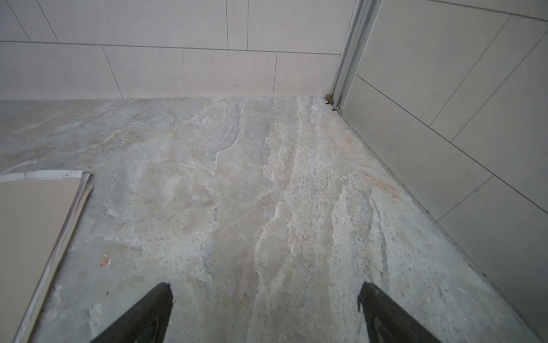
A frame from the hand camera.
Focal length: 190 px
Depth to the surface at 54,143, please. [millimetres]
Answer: roughly 263 mm
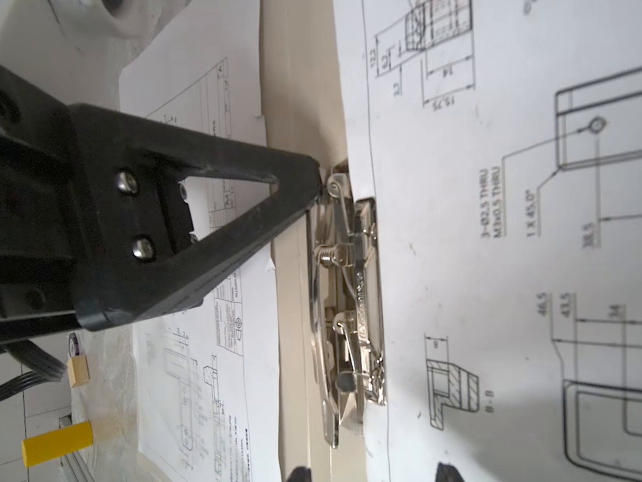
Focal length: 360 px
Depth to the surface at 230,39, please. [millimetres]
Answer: roughly 206 mm
